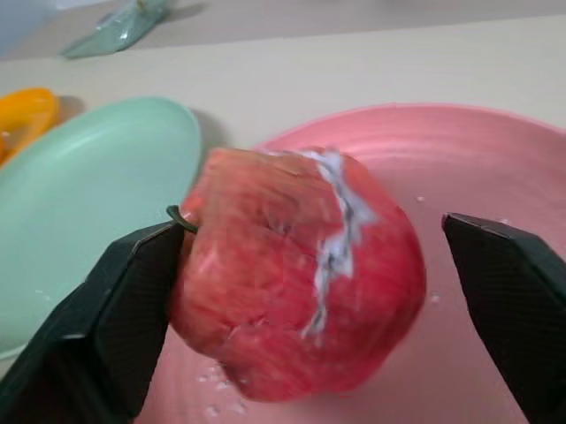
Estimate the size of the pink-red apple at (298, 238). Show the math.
Real span ≈ 6.6 cm
Edge pixels: (298, 152), (298, 397)
Span in the image = 397 - 152 = 245 px
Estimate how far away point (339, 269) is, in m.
0.08
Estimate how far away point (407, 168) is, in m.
0.16
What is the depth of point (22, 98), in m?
0.36
